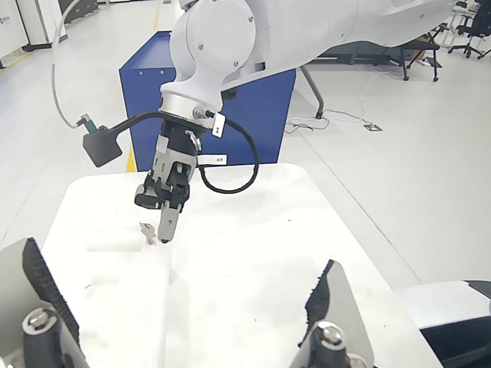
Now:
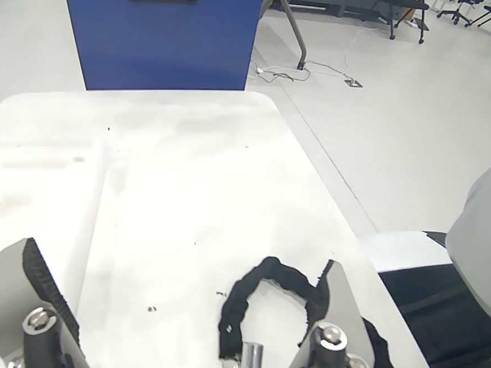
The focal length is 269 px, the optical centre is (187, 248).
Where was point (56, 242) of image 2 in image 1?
[141, 325]
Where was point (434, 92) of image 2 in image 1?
[455, 128]
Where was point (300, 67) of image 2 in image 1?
[318, 116]
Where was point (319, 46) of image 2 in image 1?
[335, 94]
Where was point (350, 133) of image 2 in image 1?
[375, 176]
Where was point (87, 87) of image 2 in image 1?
[139, 168]
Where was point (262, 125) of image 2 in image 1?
[300, 197]
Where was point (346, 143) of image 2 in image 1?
[372, 186]
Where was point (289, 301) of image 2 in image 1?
out of view
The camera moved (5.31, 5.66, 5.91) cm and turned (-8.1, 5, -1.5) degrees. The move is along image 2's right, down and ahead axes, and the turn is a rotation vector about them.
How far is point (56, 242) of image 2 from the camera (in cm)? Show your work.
Match in image 1: (141, 325)
Lens distortion: small
With the camera's turn undone = (141, 325) rotated by (8.1, -5, 1.5) degrees = (117, 285)
Parallax in x = 117 - 56 = 61 px
Pixels from centre = 117 - 187 = -70 px
Depth = (focal length × move right - pixels from centre × move ahead) / parallax = (269 × 5.31 - (-70) × 5.91) / 61 = (1428.39 - (-413.7)) / 61 = 1842.09 / 61 = 30.2 cm
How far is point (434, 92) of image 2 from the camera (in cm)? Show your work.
Match in image 1: (455, 128)
Lens distortion: too large to triangulate
Estimated depth ≈ 225.4 cm
